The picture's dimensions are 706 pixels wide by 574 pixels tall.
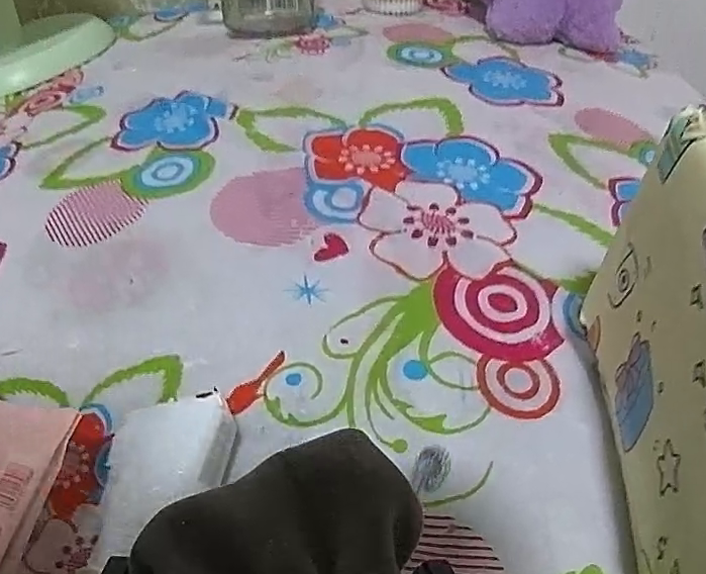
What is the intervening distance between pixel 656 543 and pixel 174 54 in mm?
466

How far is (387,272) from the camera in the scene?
0.820 feet

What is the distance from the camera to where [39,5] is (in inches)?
21.88

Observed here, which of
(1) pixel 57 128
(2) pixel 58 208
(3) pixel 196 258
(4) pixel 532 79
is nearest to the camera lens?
(3) pixel 196 258

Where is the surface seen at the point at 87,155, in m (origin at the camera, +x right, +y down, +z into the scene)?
(-0.151, -0.082, 0.336)

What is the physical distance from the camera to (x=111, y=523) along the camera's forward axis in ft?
0.494

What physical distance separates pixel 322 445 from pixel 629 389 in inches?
4.30

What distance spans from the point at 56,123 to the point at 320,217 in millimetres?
224

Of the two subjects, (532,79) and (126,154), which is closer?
(126,154)

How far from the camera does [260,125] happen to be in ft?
1.147

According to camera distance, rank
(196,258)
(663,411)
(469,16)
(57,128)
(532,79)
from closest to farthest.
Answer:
(663,411) < (196,258) < (57,128) < (532,79) < (469,16)

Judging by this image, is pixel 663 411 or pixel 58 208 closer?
pixel 663 411

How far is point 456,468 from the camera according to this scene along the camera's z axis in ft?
0.597

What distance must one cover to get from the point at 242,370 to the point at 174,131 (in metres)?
0.197

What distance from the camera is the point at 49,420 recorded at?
14.9 cm

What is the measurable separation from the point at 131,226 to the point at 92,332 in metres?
0.070

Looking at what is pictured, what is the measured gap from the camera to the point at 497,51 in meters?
0.458

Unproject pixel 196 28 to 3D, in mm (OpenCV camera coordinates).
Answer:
(-131, -238, 516)

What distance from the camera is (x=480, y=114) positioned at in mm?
364

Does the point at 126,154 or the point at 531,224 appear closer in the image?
the point at 531,224

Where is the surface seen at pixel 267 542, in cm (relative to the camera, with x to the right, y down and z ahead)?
(-1.3, 4.0, 9.2)

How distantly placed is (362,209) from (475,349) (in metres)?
0.093

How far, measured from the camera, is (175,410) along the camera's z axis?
172 mm
